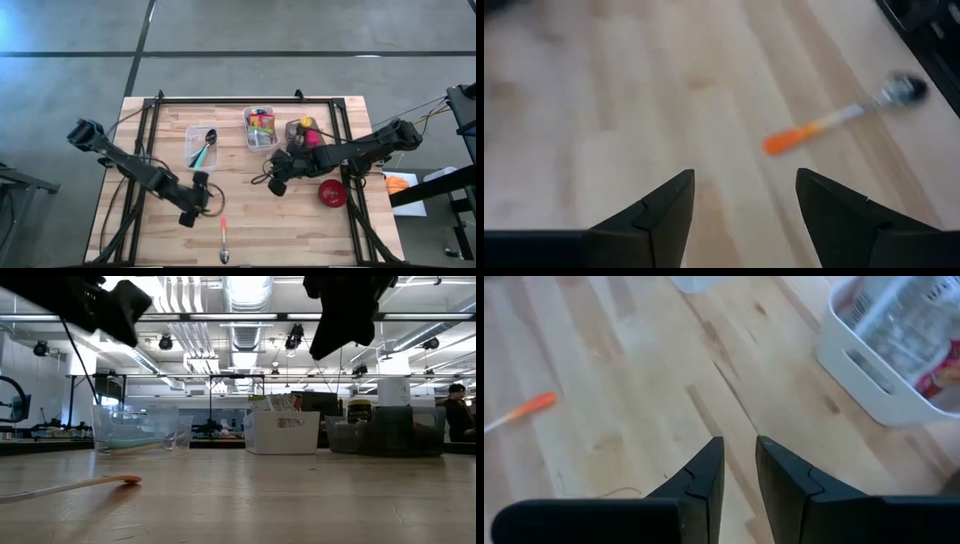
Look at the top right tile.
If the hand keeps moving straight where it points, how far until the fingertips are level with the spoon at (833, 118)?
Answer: 0.130 m
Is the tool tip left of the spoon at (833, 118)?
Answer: yes
